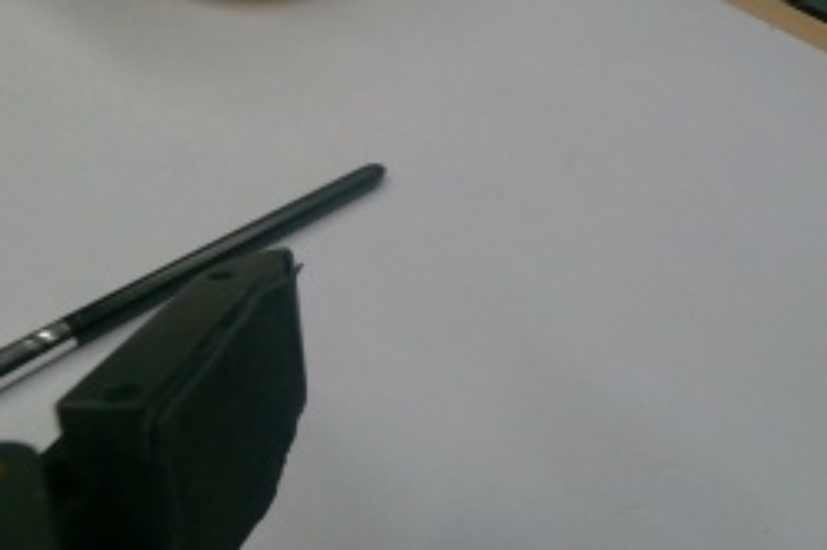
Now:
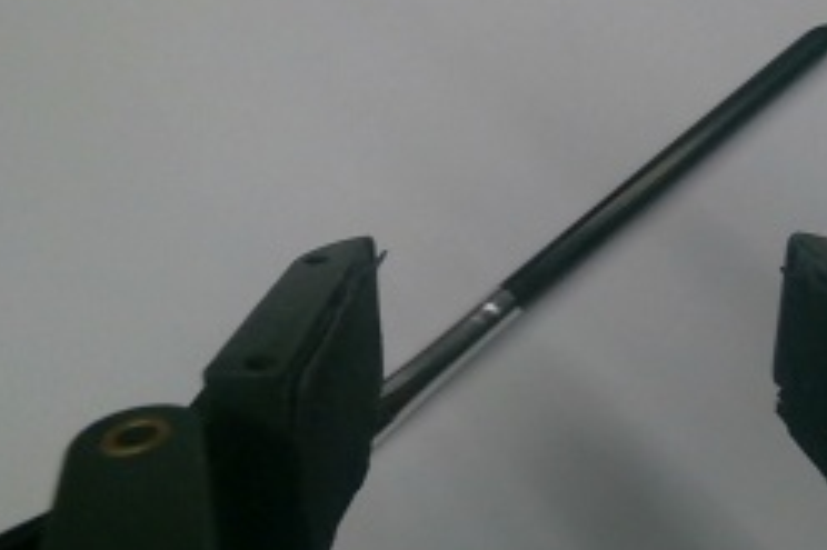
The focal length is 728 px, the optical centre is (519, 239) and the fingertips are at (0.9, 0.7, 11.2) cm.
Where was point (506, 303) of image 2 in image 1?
[62, 333]
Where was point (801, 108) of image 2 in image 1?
[354, 214]
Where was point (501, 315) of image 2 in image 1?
[55, 342]
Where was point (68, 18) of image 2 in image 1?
out of view
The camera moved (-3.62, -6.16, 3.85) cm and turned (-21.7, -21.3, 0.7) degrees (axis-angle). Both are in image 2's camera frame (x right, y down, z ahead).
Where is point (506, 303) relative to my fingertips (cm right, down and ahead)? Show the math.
In image 1: (62, 333)
Lens distortion: small
Corrected for the turn = (62, 333) rotated by (21.7, 21.3, -0.7) degrees = (376, 60)
Parallax in y = 60 − 303 = -243 px
Pixels from centre = 60 − 239 = -179 px
Depth = (focal length × move down − pixels from centre × move ahead) / parallax = (728 × (-6.16) − (-179) × 3.85) / (-243) = (-4484.48 − (-689.15)) / (-243) = -3795.33 / (-243) = 15.6 cm
Right of the camera = (x − centre x) × depth / focal length = (506 − 519) × 15.6 / 728 = -0.3 cm
Down from the camera = (y − centre y) × depth / focal length = (303 − 239) × 15.6 / 728 = 1.4 cm
From the fingertips = (right, down, depth) − fingertips = (-0.3, 1.4, 15.6) − (0.9, 0.7, 11.2) = (-1.2, 0.7, 4.4) cm
If I closed now, would that point be between the fingertips? no
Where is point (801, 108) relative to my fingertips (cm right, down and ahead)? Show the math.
In image 1: (354, 214)
Lens distortion: small
Corrected for the turn = (354, 214) rotated by (21.7, 21.3, -0.7) degrees = (627, -80)
Parallax in y = -80 − 108 = -188 px
Pixels from centre = -80 − 239 = -319 px
Depth = (focal length × move down − pixels from centre × move ahead) / parallax = (728 × (-6.16) − (-319) × 3.85) / (-188) = (-4484.48 − (-1228.15)) / (-188) = -3256.33 / (-188) = 17.3 cm
Right of the camera = (x − centre x) × depth / focal length = (801 − 519) × 17.3 / 728 = 6.7 cm
Down from the camera = (y − centre y) × depth / focal length = (108 − 239) × 17.3 / 728 = -3.1 cm
From the fingertips = (right, down, depth) − fingertips = (6.7, -3.1, 17.3) − (0.9, 0.7, 11.2) = (5.8, -3.8, 6.1) cm
If I closed now, would that point be between the fingertips? no
